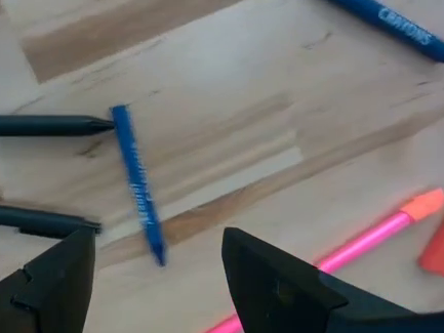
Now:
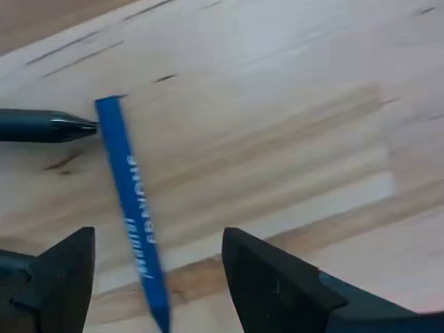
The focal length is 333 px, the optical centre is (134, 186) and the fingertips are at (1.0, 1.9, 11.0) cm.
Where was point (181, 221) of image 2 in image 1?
[169, 185]
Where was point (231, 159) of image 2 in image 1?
[199, 142]
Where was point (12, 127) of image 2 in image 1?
[59, 127]
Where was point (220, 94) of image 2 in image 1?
[191, 101]
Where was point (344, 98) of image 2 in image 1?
[266, 100]
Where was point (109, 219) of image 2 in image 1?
[120, 186]
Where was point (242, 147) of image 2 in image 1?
[205, 134]
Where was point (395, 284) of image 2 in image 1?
[308, 223]
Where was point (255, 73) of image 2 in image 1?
[211, 87]
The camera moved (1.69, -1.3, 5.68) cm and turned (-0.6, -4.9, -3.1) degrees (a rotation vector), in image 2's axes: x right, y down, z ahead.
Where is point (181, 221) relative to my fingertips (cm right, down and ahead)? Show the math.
Match in image 1: (169, 185)
Lens distortion: small
Without the rotation = (169, 185) rotated by (0.6, 4.9, 3.1) degrees = (198, 184)
Shift in y = 184 - 221 = -37 px
Pixels from centre = 184 - 186 = -2 px
Depth = (focal length * move down - pixels from centre * move ahead) / shift = (333 * (-1.3) - (-2) * 5.68) / (-37) = (-432.9 - (-11.36)) / (-37) = -421.54 / (-37) = 11.4 cm
Right of the camera = (x - centre x) * depth / focal length = (181 - 134) * 11.4 / 333 = 1.6 cm
Down from the camera = (y - centre y) * depth / focal length = (221 - 186) * 11.4 / 333 = 1.2 cm
Offset = (right, down, depth) - fingertips = (1.6, 1.2, 11.4) - (1.0, 1.9, 11.0) = (0.6, -0.7, 0.4) cm
Between the fingers? maybe
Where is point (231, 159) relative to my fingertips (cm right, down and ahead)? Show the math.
Match in image 1: (199, 142)
Lens distortion: small
Without the rotation = (199, 142) rotated by (0.6, 4.9, 3.1) degrees = (232, 142)
Shift in y = 142 - 159 = -17 px
Pixels from centre = 142 - 186 = -44 px
Depth = (focal length * move down - pixels from centre * move ahead) / shift = (333 * (-1.3) - (-44) * 5.68) / (-17) = (-432.9 - (-249.92)) / (-17) = -182.98 / (-17) = 10.8 cm
Right of the camera = (x - centre x) * depth / focal length = (231 - 134) * 10.8 / 333 = 3.1 cm
Down from the camera = (y - centre y) * depth / focal length = (159 - 186) * 10.8 / 333 = -0.9 cm
Offset = (right, down, depth) - fingertips = (3.1, -0.9, 10.8) - (1.0, 1.9, 11.0) = (2.1, -2.8, -0.2) cm
Between the fingers? no
